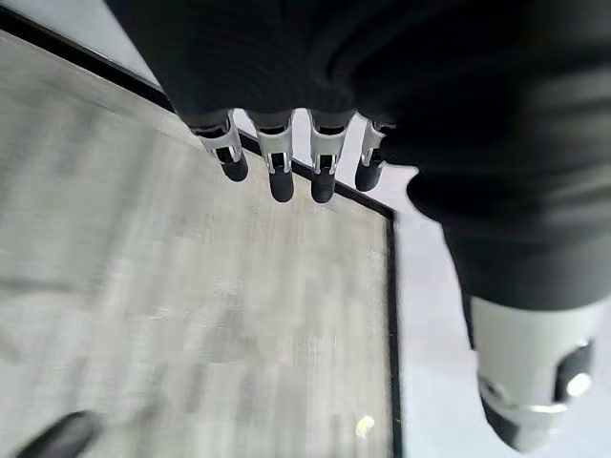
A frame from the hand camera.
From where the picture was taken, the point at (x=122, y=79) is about 22.5 in away.
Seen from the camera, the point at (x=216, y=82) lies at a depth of 3.2 in.
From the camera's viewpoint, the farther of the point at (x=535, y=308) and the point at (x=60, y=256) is the point at (x=60, y=256).
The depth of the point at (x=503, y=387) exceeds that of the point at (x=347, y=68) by 0.9 in.
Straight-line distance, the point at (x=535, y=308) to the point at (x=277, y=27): 3.4 in.
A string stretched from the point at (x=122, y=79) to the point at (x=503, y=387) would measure 28.8 in.
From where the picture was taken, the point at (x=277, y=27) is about 2.5 in away.
